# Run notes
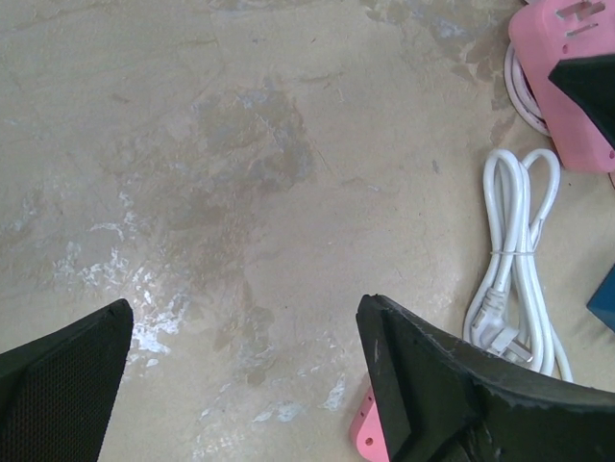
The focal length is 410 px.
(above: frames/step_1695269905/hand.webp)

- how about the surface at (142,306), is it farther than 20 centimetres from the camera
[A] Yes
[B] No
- [A]
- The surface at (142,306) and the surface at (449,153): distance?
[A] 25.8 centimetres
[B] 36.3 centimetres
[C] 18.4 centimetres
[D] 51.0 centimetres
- [A]
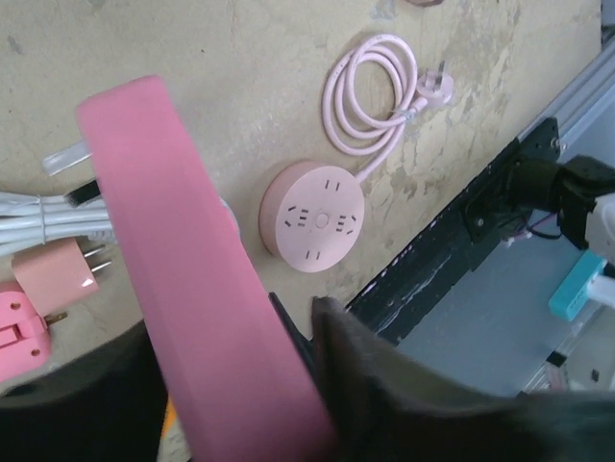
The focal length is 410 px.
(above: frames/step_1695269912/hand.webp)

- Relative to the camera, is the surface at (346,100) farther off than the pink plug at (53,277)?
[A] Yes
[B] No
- [A]
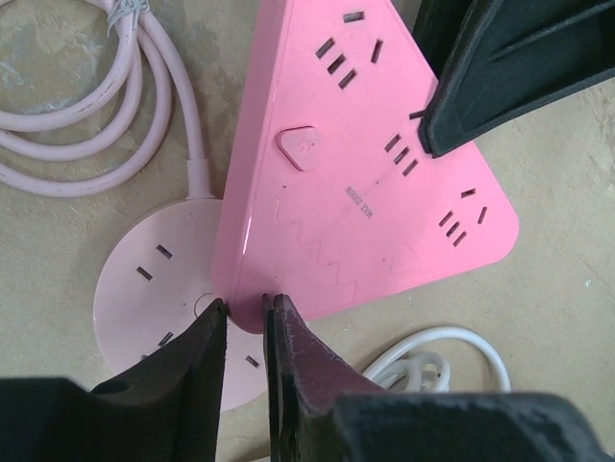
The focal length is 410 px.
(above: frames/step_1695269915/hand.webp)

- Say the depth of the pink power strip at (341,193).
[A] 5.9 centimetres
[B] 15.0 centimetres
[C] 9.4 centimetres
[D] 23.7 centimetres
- [B]
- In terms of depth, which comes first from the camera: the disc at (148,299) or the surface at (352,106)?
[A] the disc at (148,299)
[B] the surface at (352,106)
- [B]
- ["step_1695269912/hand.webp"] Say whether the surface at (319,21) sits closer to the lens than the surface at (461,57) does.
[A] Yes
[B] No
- [A]
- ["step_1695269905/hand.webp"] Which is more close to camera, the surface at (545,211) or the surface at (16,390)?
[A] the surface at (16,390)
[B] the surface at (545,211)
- [A]
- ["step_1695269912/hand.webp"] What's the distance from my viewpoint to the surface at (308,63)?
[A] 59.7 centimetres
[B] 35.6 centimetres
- [B]
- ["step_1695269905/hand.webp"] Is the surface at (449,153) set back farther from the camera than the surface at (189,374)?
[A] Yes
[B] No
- [A]
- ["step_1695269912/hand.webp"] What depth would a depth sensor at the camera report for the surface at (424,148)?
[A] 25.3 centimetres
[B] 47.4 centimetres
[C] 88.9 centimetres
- [B]
